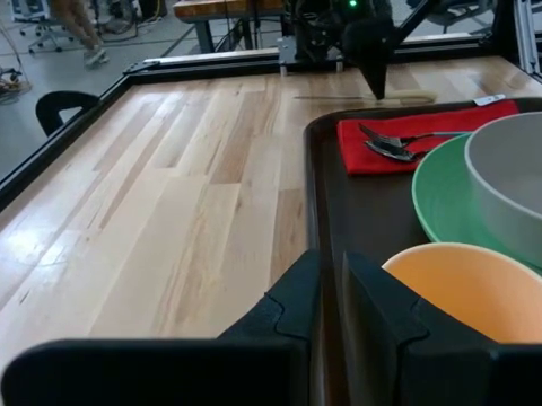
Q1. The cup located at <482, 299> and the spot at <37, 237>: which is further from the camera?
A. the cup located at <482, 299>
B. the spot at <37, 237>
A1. B. the spot at <37, 237>

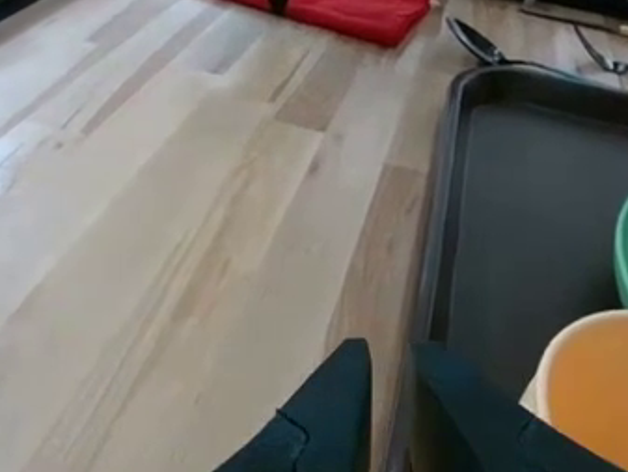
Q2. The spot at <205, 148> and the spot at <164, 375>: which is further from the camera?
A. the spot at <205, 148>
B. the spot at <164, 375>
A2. A. the spot at <205, 148>

